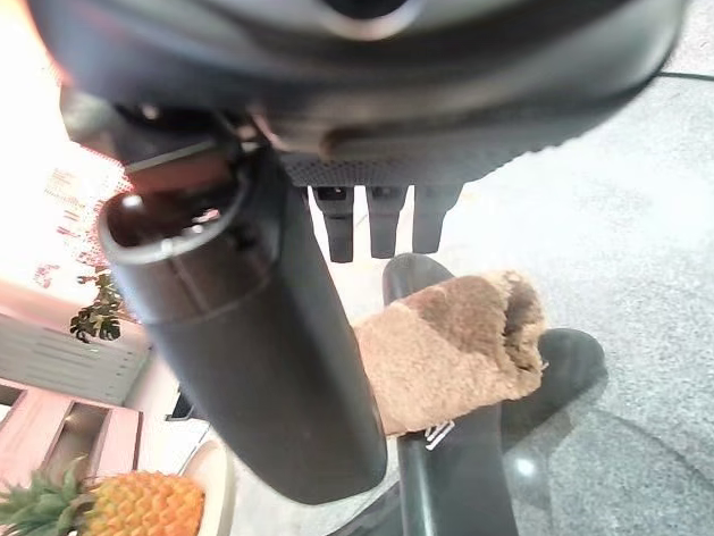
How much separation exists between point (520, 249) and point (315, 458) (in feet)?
2.155

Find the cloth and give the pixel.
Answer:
(450,351)

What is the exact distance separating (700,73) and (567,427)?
57.7 cm

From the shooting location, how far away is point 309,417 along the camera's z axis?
78 millimetres

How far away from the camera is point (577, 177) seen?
631 millimetres

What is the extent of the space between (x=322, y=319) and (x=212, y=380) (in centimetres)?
2.5

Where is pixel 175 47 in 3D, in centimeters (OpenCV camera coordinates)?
(-2.2, -2.7, 4.2)

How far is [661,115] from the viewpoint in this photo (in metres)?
0.555

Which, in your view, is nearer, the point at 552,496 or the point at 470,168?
the point at 470,168

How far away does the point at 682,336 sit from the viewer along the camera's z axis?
399mm

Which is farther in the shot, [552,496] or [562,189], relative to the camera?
[562,189]

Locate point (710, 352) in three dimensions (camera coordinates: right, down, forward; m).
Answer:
(0.395, 0.095, 0.374)

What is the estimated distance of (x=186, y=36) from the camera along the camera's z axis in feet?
0.135

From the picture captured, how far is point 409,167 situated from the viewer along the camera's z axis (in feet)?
0.230

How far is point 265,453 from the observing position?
81 millimetres

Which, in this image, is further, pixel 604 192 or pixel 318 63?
pixel 604 192

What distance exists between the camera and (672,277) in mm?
437

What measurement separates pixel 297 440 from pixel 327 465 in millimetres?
15
